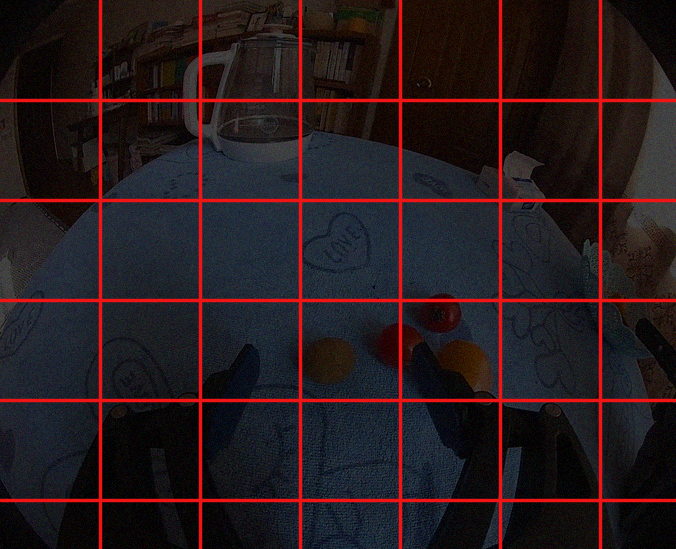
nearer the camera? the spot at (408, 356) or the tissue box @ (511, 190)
Should be the spot at (408, 356).

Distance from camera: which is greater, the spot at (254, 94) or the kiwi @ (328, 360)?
The spot at (254, 94), it's more distant.

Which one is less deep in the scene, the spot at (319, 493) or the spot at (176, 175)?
Closer: the spot at (319, 493)

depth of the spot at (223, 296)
Around 6.5 inches.

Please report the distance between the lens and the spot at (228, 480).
Depth: 3.4 inches.

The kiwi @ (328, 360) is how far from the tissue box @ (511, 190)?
Looks like 16.6 inches.

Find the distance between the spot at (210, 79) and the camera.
Depth: 40.2 inches.

